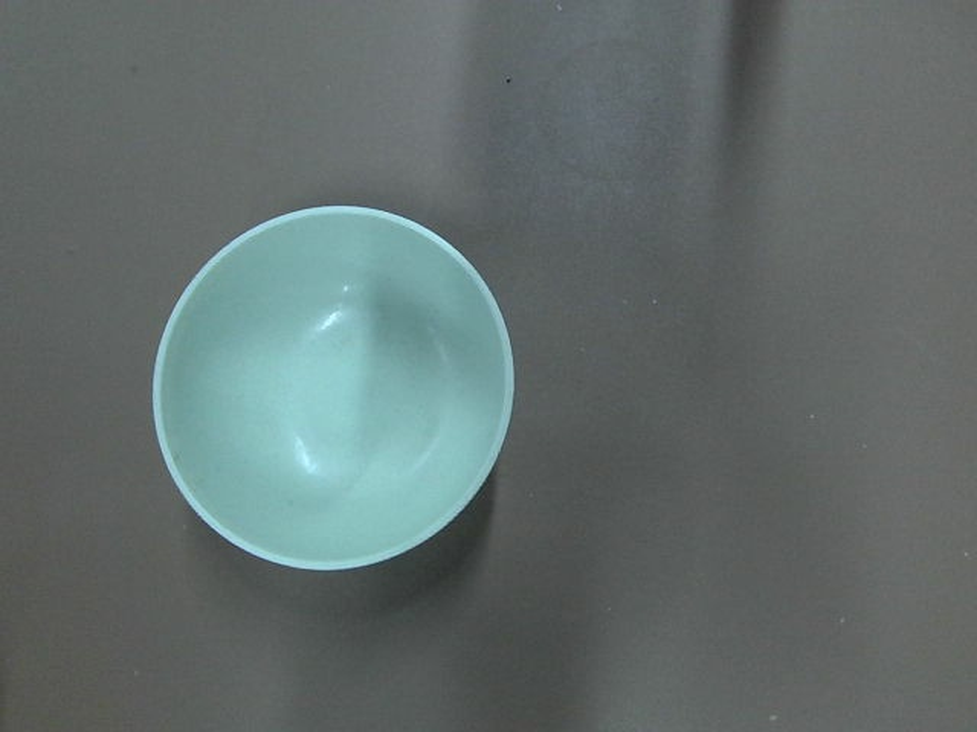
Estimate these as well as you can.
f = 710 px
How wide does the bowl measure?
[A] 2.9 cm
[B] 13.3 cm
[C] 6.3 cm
B
